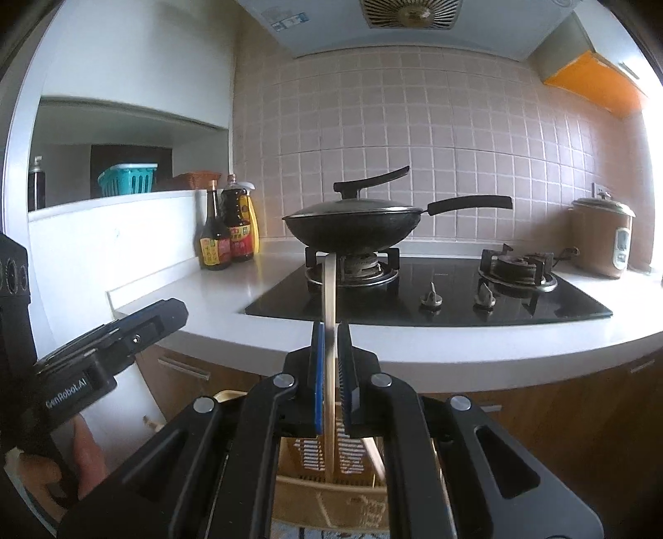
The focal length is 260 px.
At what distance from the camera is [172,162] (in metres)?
0.925

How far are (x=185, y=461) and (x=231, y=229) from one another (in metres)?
0.795

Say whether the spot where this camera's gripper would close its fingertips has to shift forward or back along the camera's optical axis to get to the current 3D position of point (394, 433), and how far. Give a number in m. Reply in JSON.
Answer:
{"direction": "back", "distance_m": 0.071}

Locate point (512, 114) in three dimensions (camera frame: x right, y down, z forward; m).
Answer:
(0.640, -0.549, 0.600)

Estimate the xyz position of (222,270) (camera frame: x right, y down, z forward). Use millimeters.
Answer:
(-325, 2, 719)

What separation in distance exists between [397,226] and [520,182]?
0.607 m

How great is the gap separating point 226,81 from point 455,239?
1054 mm

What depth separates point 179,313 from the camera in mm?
133

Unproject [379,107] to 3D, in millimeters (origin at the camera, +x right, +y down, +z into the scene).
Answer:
(163, -545, 720)

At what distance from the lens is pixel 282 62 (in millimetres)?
730

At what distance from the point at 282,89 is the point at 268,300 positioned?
0.787m

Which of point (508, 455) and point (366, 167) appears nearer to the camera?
point (508, 455)

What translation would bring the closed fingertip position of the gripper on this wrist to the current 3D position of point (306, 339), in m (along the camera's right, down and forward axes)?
(-0.034, 0.060, 0.212)

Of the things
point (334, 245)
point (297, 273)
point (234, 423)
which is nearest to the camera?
point (234, 423)

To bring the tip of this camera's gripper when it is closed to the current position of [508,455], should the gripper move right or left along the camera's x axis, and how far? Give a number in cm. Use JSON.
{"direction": "right", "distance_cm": 4.8}

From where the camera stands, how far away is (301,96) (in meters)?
0.764

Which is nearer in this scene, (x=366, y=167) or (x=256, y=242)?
(x=366, y=167)

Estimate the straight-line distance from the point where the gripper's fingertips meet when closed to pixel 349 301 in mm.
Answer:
331

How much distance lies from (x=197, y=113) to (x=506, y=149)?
1.054m

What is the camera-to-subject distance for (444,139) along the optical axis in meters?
0.701

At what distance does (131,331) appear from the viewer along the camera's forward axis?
0.329 ft

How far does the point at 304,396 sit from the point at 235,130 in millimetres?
1043

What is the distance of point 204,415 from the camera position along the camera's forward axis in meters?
0.060

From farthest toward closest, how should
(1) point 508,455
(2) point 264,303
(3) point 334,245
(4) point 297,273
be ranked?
1. (4) point 297,273
2. (3) point 334,245
3. (2) point 264,303
4. (1) point 508,455

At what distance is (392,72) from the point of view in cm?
66.7

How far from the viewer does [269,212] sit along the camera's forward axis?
91.5 cm
